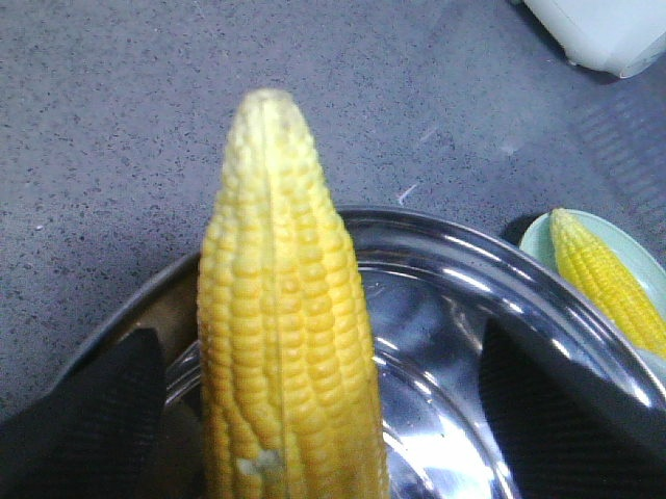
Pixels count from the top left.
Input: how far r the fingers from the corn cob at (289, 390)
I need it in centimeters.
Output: 1.3 cm
